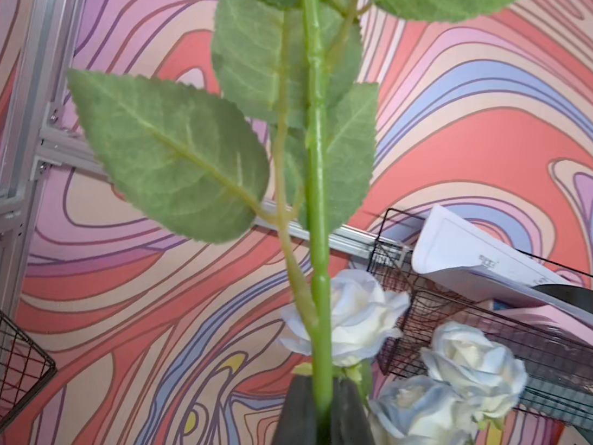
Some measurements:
| the spot at pixel (x=139, y=334) distance from viewpoint | 21 inches |
| distance between the spot at pixel (x=414, y=196) and the spot at pixel (x=139, y=334) | 17 inches |
| depth of the spot at pixel (x=480, y=137) | 20 inches |
| spatial distance the spot at pixel (x=478, y=422) to the spot at pixel (x=449, y=44) | 17 inches |
| closer to viewer the spot at pixel (x=478, y=422) vs the spot at pixel (x=569, y=83) | The spot at pixel (x=478, y=422) |
| the spot at pixel (x=414, y=196) depth | 20 inches |
| the spot at pixel (x=449, y=44) z distance from camera | 19 inches |
